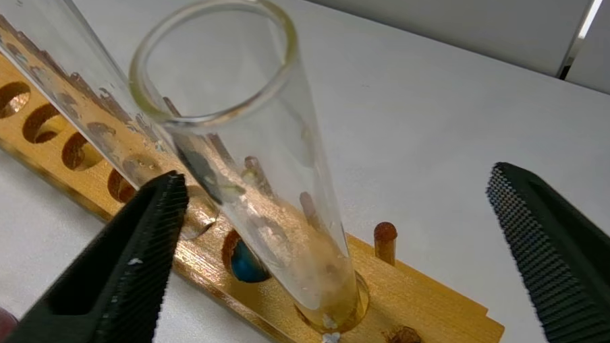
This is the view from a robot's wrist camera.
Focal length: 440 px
- distance from camera to the point at [546, 14]: 24.6 centimetres.
- the point at [453, 89] depth beyond the point at [608, 219]: 6.1 centimetres.
- the point at [9, 104] range from camera: 21.4 centimetres.
- the point at [608, 219] to the point at [239, 250] straight line: 19.1 centimetres.
- 3D distance between the point at [401, 289] and the point at [546, 14]: 19.8 centimetres.
